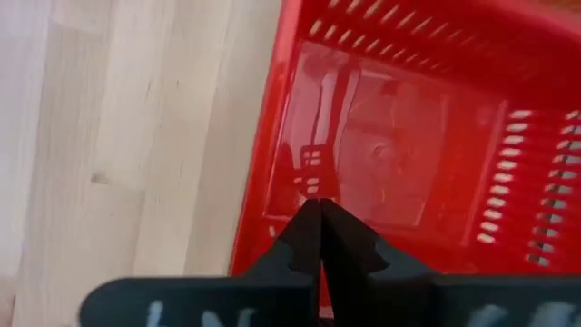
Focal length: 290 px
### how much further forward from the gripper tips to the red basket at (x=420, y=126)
Estimated 18.9 centimeters.

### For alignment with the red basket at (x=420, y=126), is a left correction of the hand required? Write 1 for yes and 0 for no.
0

